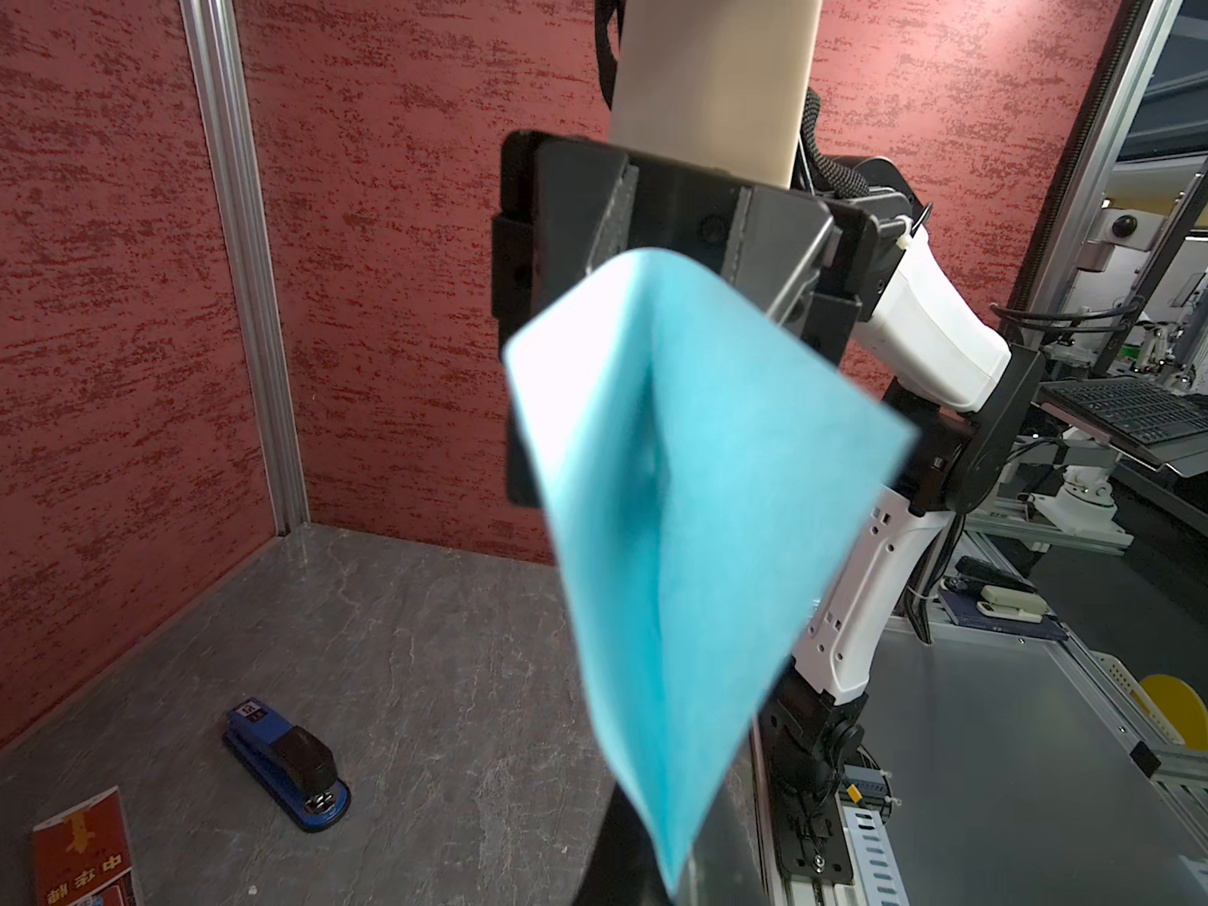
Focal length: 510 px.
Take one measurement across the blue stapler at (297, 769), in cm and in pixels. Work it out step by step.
Actual size ≈ 15.2 cm
Edge pixels: (239, 704), (341, 818)
Size in pixels = √((341 - 239)² + (818 - 704)²) = 153 px
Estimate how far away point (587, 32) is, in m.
0.59
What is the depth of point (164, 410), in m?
0.61
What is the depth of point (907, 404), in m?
0.40
